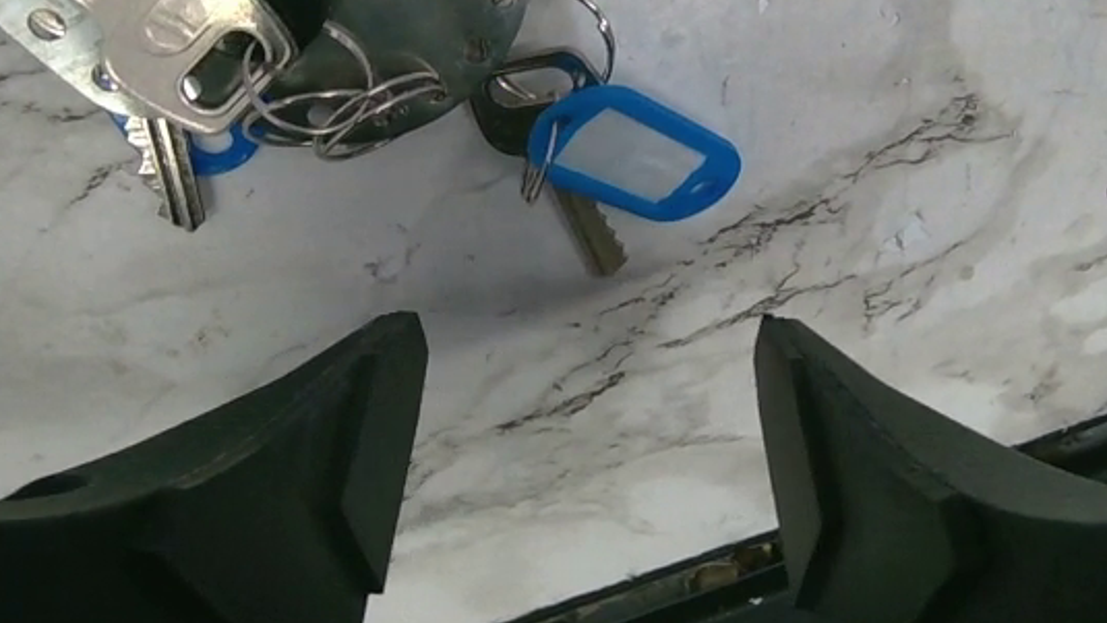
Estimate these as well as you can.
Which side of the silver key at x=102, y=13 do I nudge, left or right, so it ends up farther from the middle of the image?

Right.

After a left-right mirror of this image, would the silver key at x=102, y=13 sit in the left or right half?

Right.

